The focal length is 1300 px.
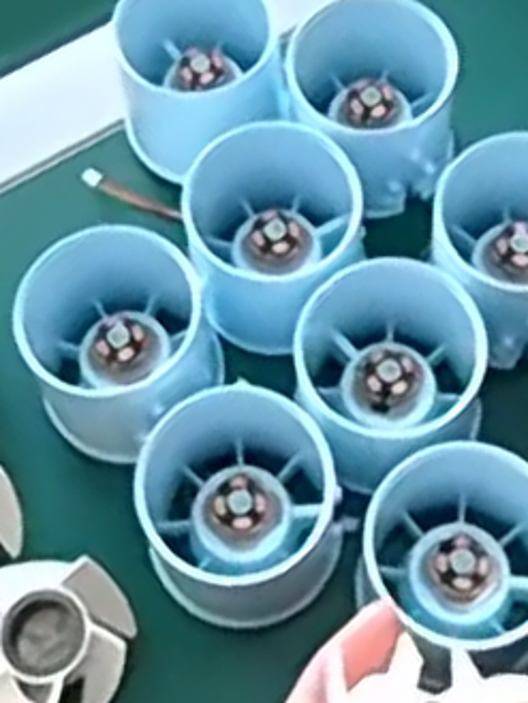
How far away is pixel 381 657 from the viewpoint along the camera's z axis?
30.8 centimetres

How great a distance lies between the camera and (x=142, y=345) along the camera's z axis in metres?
0.380

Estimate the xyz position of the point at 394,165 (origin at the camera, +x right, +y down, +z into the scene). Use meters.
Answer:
(0.040, -0.057, 0.397)

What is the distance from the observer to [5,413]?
1.312 feet

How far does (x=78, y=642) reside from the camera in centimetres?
35.9

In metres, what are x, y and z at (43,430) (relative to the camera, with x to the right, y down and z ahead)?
(-0.066, 0.023, 0.399)

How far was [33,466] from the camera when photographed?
396 mm

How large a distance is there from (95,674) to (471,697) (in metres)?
0.113

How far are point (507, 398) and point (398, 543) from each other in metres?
0.055

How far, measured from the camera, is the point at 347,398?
14.85 inches

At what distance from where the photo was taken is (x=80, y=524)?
0.394 m

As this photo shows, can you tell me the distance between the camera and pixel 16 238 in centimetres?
43.0

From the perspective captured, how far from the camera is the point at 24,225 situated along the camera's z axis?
1.416 ft

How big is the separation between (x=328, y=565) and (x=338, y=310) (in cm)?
7.5

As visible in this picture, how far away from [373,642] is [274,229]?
0.436 feet

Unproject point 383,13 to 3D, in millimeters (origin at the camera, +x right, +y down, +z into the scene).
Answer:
(37, -105, 396)
